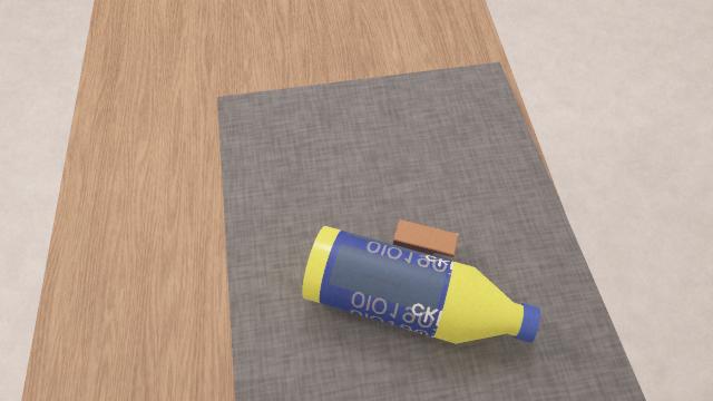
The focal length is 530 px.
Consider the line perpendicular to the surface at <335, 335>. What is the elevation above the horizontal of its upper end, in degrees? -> 90
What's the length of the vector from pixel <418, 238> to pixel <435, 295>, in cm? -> 6.9
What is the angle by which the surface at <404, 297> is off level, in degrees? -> 36
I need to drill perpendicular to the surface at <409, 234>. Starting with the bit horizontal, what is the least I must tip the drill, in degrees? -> 90
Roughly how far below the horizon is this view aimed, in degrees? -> 59
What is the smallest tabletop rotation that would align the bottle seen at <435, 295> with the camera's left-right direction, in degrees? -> 17
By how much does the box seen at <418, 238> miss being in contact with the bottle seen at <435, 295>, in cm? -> 0.7
